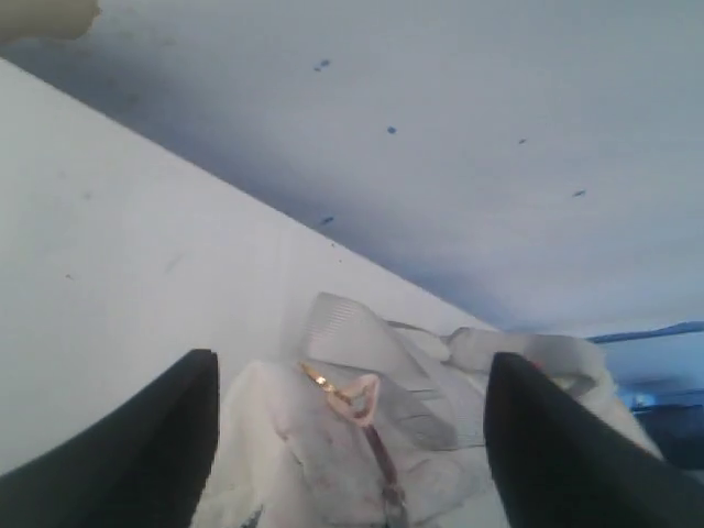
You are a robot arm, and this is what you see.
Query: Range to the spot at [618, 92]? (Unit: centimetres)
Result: about 32 cm
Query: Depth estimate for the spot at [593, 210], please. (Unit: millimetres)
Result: about 467 mm
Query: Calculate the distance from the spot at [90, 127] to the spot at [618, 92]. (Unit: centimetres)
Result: about 30 cm
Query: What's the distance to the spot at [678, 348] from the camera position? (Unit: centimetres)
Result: about 212 cm
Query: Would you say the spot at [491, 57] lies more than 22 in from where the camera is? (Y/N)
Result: N
